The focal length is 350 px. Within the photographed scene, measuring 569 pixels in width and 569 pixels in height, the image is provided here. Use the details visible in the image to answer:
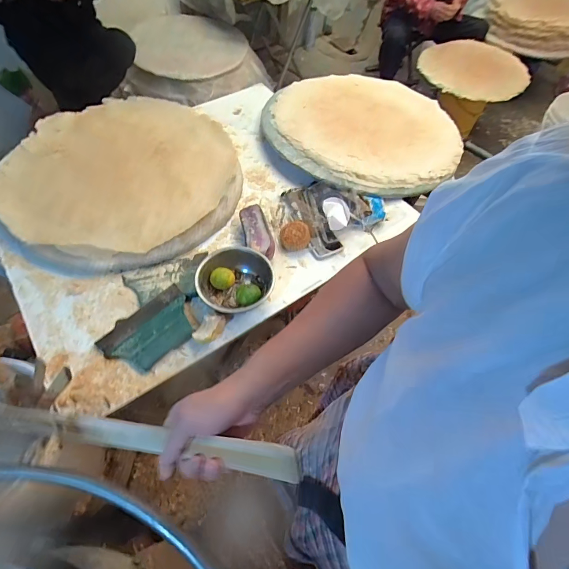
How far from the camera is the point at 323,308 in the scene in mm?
395

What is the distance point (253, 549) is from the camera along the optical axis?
42.58 inches

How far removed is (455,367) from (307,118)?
43.29 inches

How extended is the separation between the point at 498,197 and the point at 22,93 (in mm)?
2263

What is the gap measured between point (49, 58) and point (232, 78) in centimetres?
77.6

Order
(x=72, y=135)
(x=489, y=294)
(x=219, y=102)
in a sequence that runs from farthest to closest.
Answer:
(x=219, y=102), (x=72, y=135), (x=489, y=294)

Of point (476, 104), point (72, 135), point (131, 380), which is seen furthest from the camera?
point (476, 104)

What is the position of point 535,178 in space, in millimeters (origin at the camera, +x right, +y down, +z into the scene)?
(129, -54, 179)

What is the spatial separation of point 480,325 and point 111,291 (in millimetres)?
773

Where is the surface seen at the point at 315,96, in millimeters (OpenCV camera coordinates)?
(103, -636, 1181)

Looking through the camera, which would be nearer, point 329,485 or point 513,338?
point 513,338

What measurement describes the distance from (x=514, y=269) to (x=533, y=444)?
0.088m

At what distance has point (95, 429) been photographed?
1.447ft

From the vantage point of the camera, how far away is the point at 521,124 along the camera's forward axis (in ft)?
7.525

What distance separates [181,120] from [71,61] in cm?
85.8

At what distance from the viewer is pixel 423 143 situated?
45.45 inches

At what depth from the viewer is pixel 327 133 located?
3.525 feet

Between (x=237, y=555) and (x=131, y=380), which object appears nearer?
(x=131, y=380)

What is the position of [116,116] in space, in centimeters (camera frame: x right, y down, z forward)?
(-51.9, -51.8, 107.8)

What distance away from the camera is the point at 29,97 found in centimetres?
176.0

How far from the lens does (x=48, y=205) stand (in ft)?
2.828

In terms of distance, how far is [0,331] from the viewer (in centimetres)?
142.9
